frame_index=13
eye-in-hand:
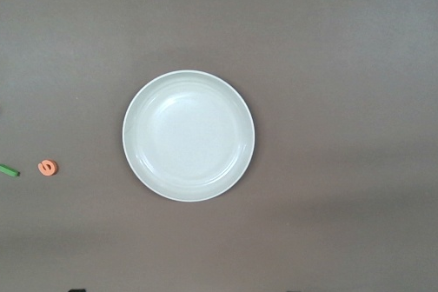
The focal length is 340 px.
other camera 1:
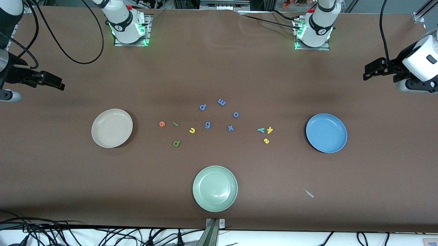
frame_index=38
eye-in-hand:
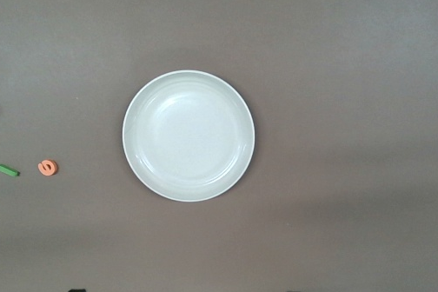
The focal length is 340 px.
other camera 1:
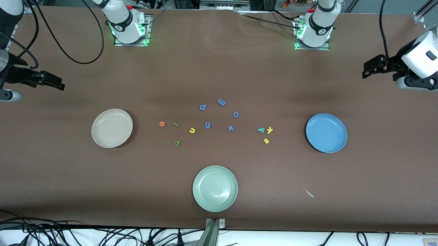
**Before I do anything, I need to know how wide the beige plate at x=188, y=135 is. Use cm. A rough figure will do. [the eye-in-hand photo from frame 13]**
20 centimetres.

